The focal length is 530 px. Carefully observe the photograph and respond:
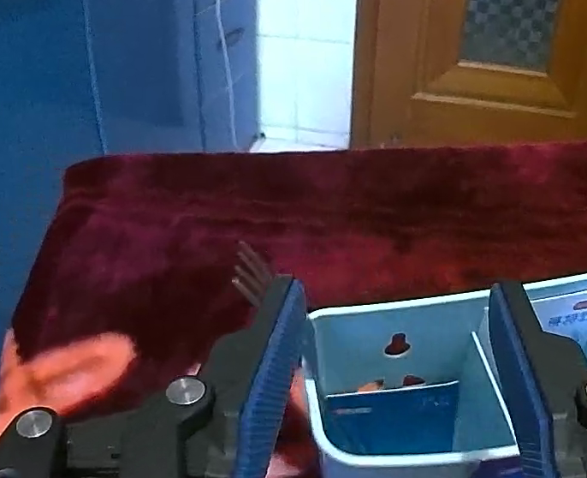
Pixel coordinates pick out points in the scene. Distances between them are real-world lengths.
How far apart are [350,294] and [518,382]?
24.5 centimetres

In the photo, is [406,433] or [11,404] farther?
[11,404]

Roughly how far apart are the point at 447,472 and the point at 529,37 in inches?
54.81

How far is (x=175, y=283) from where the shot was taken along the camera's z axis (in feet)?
1.11

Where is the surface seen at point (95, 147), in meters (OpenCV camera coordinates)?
(-0.338, -0.139, 0.840)

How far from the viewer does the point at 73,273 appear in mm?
344

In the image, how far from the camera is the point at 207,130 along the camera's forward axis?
50.13 inches

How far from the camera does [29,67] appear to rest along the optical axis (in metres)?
0.64

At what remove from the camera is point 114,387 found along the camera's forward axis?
0.28m

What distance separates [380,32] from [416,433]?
51.29 inches

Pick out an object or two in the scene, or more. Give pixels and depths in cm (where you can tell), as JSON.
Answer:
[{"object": "utensil caddy", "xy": [413, 433], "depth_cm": 22.9}, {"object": "fork", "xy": [253, 274]}, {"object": "tabletop", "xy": [379, 218], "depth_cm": 38.8}]

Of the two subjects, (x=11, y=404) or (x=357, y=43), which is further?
(x=357, y=43)

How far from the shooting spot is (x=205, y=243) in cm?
37.0

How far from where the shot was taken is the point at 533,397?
7.8 centimetres

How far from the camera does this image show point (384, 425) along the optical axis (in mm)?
225

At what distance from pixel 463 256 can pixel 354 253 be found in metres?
0.07

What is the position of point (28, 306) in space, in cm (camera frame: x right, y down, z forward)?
(-17.9, 5.0, 32.2)
